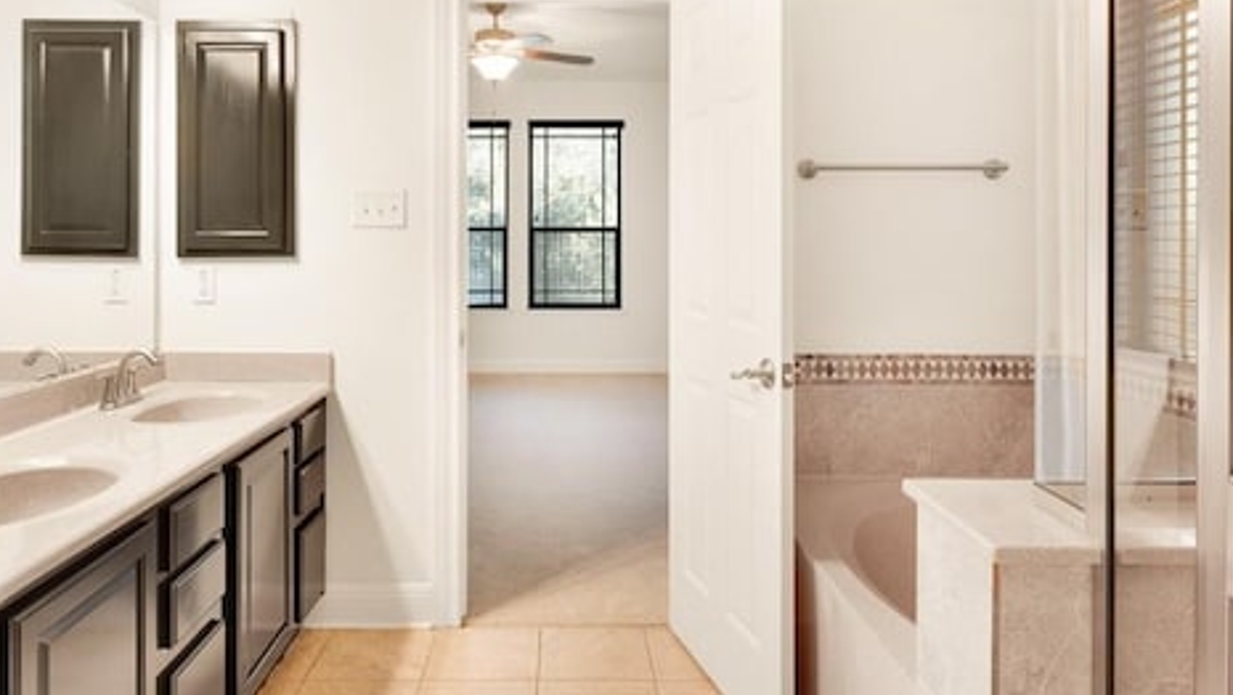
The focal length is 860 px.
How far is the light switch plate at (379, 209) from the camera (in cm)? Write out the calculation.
Edges: (352, 209), (407, 209)
True size ≈ 18.3 cm
Size in the image = 407 − 352 = 55 px
Distance from the camera = focal length × true size / size in the image = 860 × 18.3 / 55 = 286.1 cm
